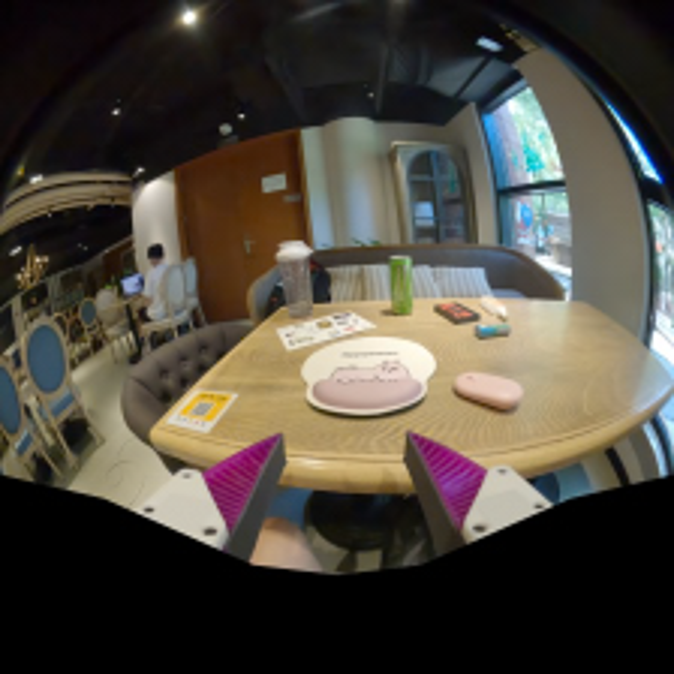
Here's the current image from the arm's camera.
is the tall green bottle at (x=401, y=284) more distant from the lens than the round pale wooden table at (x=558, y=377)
Yes.
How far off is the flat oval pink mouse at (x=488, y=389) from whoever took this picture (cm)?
31.4
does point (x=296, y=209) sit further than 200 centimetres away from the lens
Yes.
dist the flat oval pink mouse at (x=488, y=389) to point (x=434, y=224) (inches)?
103.3
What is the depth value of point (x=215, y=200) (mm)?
2866
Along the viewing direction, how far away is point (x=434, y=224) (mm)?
2467
